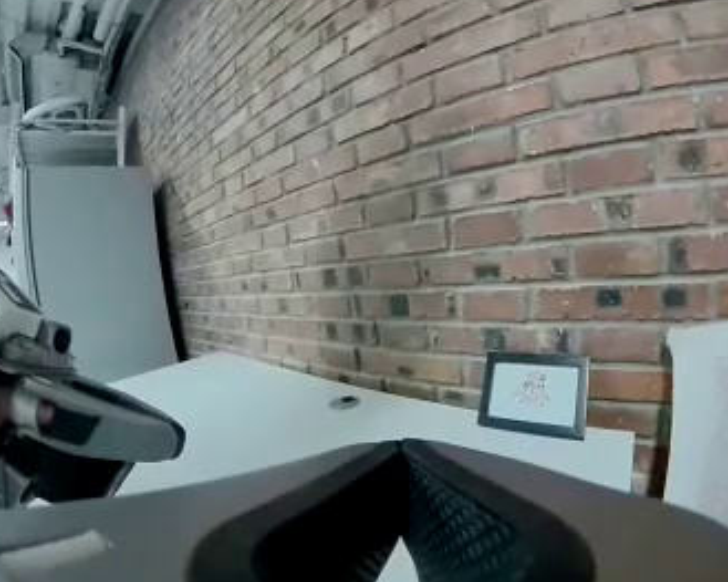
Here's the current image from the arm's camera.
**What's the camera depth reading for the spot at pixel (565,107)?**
Estimated at 36.0cm.

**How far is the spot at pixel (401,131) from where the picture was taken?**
The spot at pixel (401,131) sits about 53.6cm away.

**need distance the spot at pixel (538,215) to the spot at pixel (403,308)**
Straight line: 28.6cm.

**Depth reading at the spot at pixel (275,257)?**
Somewhere near 84.6cm.

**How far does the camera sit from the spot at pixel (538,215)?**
41.5cm.

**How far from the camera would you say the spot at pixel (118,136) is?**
I'd estimate 161.0cm.

